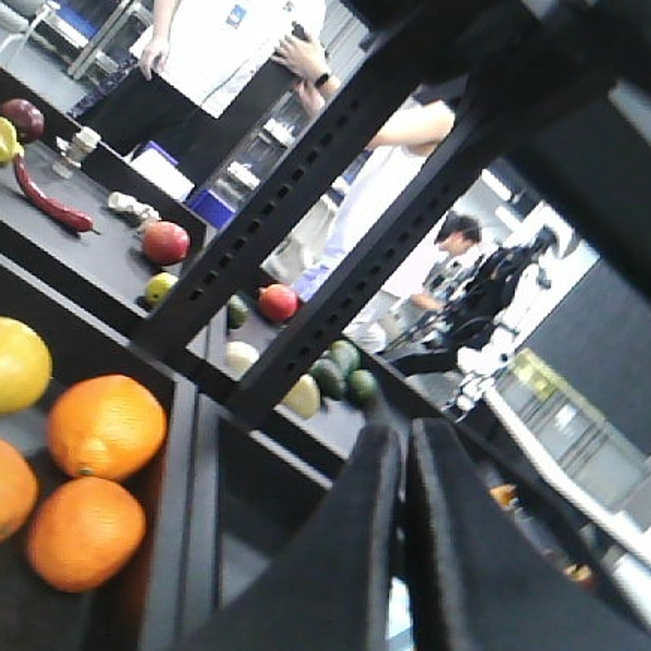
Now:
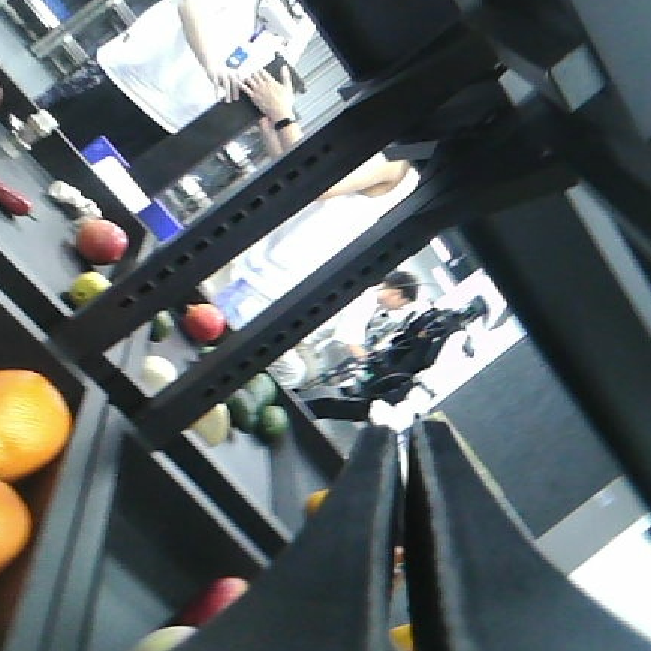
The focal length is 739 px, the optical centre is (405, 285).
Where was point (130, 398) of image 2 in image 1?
[219, 385]
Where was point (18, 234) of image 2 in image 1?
[85, 250]
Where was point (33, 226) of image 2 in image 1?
[98, 240]
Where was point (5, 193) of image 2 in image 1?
[66, 214]
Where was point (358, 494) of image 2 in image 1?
on the gripper
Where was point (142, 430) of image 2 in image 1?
[236, 412]
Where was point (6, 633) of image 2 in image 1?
[140, 619]
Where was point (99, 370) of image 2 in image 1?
[184, 363]
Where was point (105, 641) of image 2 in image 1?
hidden
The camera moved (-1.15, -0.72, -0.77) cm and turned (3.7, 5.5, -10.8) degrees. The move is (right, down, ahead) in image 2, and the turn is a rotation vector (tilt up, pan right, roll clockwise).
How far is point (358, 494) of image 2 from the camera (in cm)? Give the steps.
Same point in image 1: it moves with the camera, so can't triangulate
Depth ≈ 9.6 cm
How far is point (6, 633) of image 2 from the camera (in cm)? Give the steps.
Same point in image 1: (140, 619)
Lens distortion: small
Corrected for the turn = (140, 619) rotated by (-3.7, -5.5, 10.8) degrees = (-21, 627)
Disparity in x = -21 - 6 = -27 px
Pixels from centre = -21 - 405 = -426 px
Depth = (focal length · move right - pixels from centre · move ahead) / disparity = (739 · (-1.15) - (-426) · (-0.77)) / (-27) = (-849.85 - 328.02) / (-27) = -1177.87 / (-27) = 43.6 cm
